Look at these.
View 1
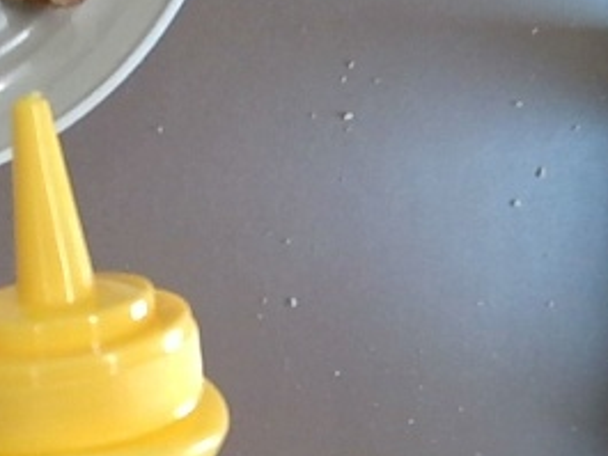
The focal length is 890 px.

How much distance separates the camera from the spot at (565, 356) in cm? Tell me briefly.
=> Around 45.3 centimetres.
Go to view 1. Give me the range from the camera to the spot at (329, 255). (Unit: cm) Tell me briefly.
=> About 32.6 centimetres.
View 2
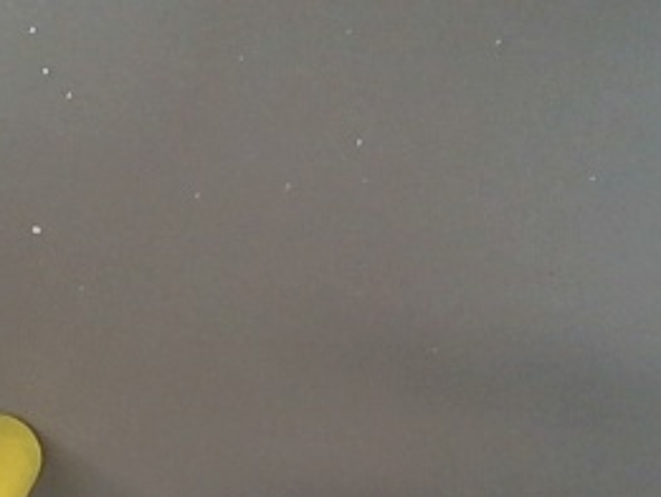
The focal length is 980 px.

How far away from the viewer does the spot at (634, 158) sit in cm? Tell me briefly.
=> Roughly 49.3 centimetres from the viewpoint.
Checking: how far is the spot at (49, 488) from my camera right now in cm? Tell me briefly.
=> I'd estimate 49.4 centimetres.
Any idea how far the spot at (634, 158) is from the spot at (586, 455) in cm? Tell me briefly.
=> Approximately 14.9 centimetres.
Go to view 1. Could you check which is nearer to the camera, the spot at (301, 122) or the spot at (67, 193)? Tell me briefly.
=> the spot at (67, 193)
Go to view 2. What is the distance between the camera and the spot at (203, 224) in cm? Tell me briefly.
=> I'd say 47.9 centimetres.
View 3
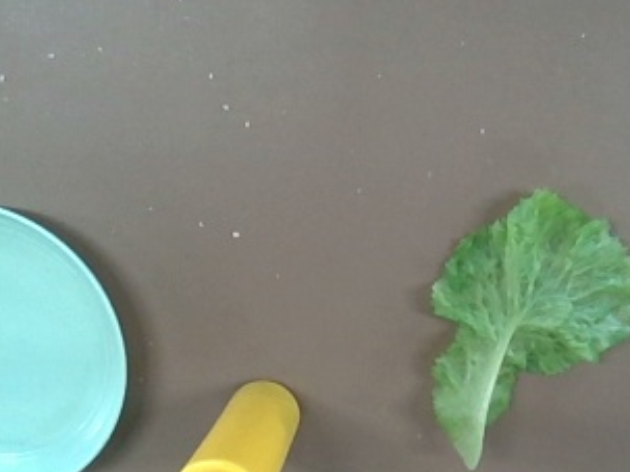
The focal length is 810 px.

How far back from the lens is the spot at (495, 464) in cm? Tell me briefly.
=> About 51.5 centimetres.
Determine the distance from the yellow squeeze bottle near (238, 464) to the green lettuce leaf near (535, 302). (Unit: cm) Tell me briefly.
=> About 20.3 centimetres apart.
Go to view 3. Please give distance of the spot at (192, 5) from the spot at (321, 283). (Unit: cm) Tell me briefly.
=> Close to 18.1 centimetres.
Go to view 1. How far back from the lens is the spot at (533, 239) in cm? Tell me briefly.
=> 41.0 centimetres.
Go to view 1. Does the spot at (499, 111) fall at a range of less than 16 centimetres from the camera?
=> No.
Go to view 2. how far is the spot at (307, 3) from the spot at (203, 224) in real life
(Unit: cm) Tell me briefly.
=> Somewhere around 11.4 centimetres.
